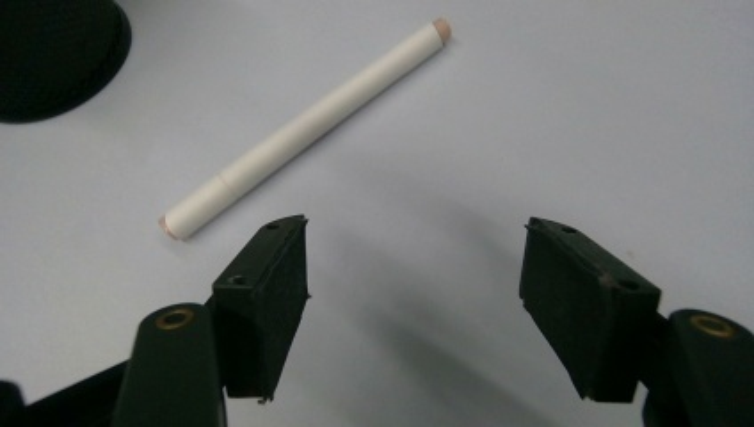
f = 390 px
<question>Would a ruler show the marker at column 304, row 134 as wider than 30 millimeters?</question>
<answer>no</answer>
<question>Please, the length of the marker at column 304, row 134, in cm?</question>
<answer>Looks like 14.7 centimeters.</answer>
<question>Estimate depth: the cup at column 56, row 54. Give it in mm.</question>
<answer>Its depth is about 161 millimeters.</answer>
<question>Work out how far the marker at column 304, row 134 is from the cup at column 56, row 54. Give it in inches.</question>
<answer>4.4 inches or so.</answer>
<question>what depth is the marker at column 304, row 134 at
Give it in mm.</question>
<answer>I'd estimate 157 millimeters.</answer>
